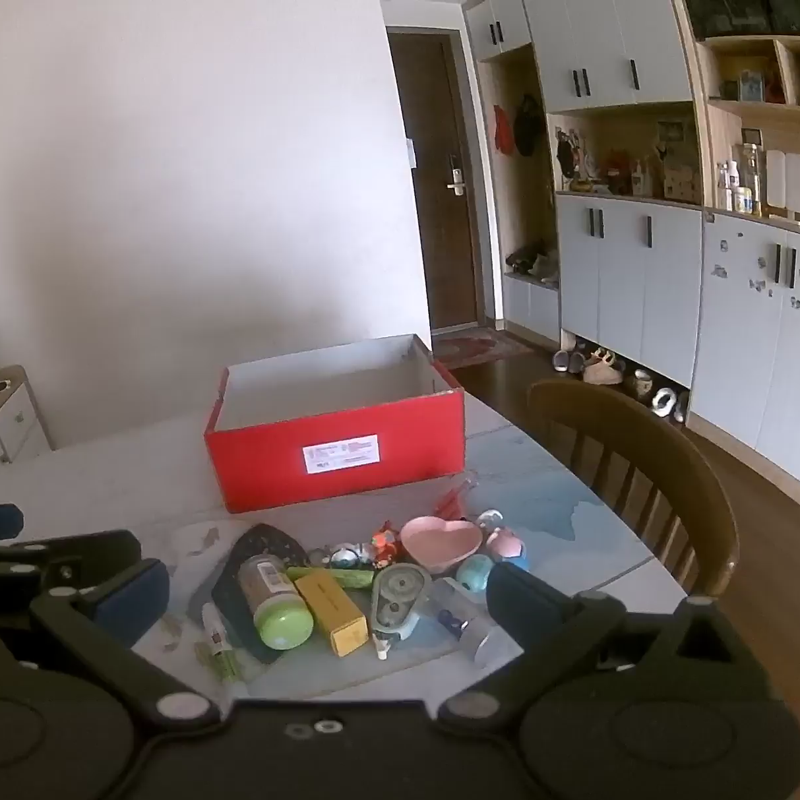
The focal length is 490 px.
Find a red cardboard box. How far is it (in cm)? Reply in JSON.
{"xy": [367, 415], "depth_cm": 48.1}
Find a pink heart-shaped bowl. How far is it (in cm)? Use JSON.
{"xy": [437, 543], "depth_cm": 42.2}
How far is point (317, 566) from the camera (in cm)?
44.3
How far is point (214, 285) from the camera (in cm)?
127.5
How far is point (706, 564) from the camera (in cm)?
36.5
